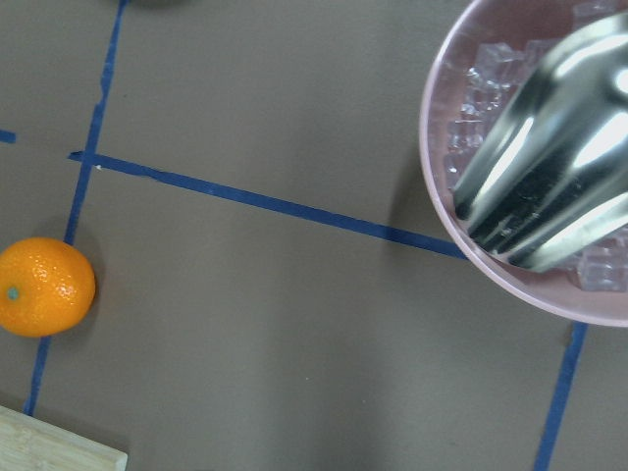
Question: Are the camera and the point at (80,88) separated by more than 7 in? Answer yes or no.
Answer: Yes

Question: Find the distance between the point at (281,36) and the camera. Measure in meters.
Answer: About 0.36 m

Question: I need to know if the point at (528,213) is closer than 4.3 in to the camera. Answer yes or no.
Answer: No

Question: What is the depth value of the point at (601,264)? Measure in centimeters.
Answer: About 28 cm

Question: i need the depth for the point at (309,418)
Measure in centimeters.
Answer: About 36 cm

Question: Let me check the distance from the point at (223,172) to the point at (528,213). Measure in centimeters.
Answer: About 23 cm

